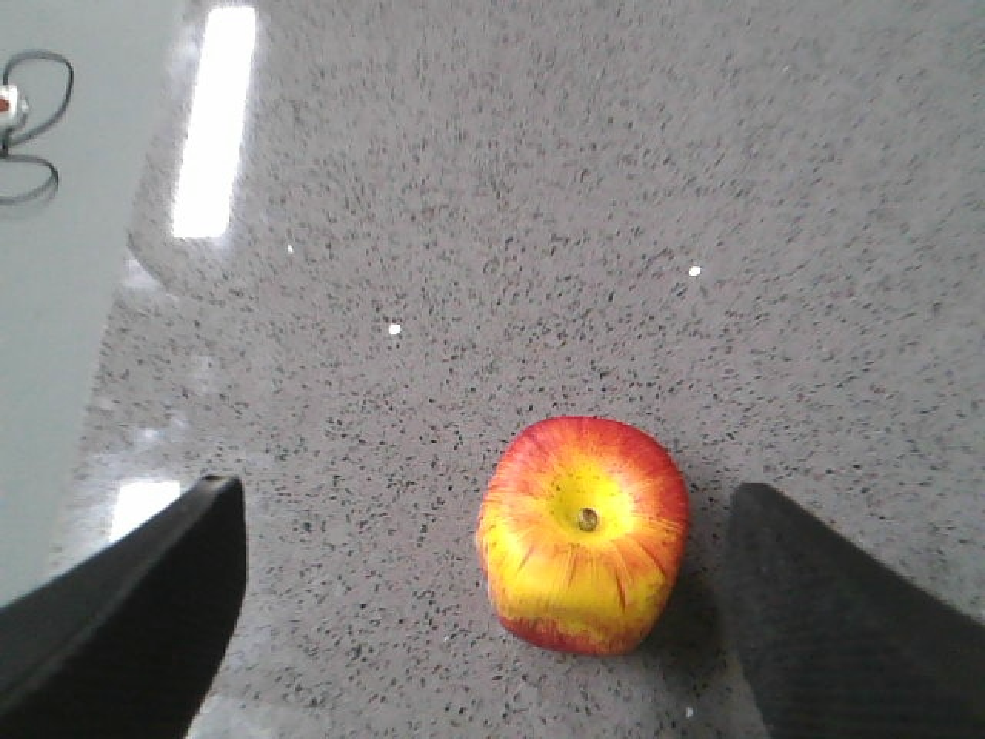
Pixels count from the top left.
Relative to the TCP, is the apple seen at 582,514 off to the right? Return JSON. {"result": true}
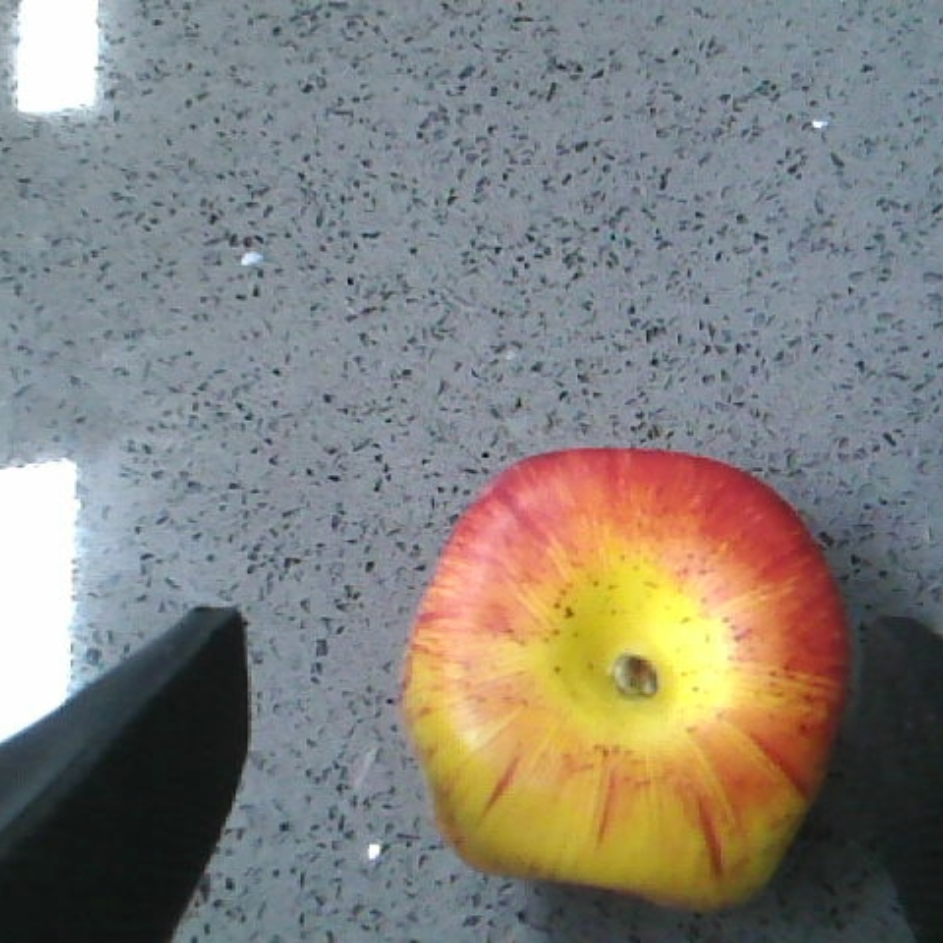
Relative to the TCP, is the apple seen at 651,757 off to the right? Return JSON. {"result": true}
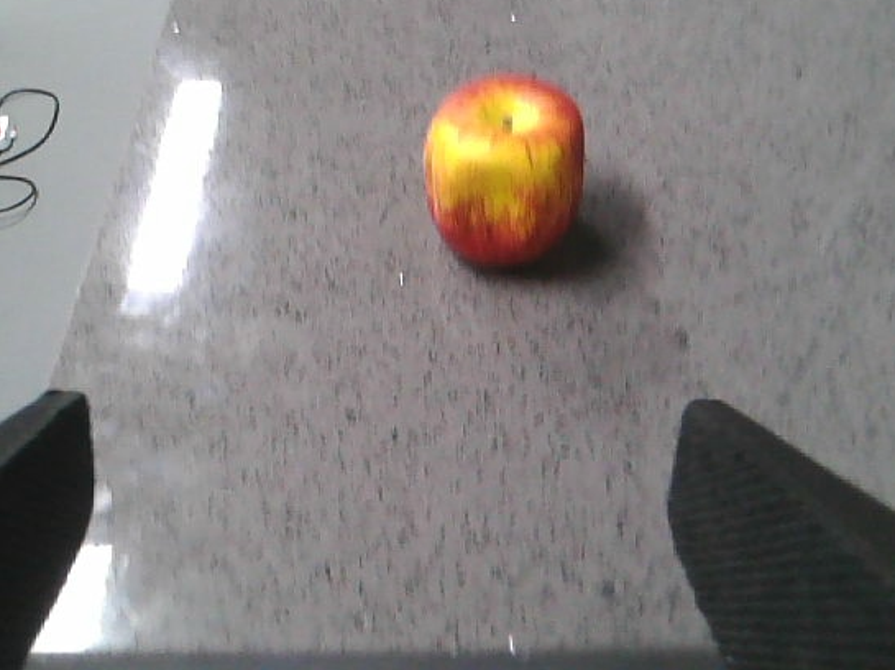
Relative to the TCP, is the apple seen at 503,142 off to the right? Return JSON. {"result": true}
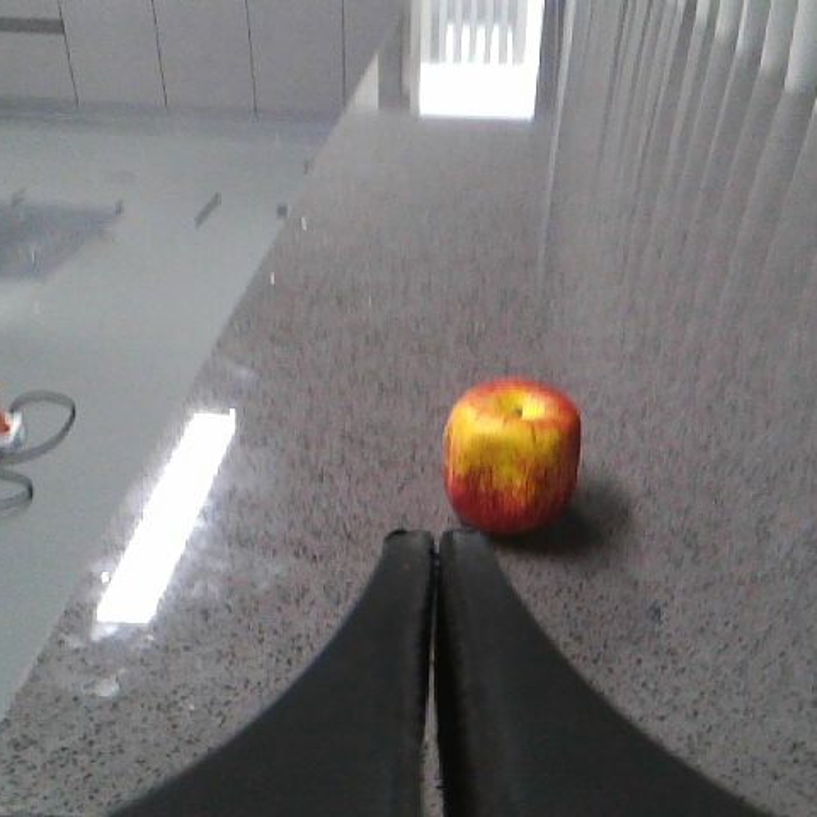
Relative to the TCP, is the apple seen at 513,426 off to the right? Return JSON. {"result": true}
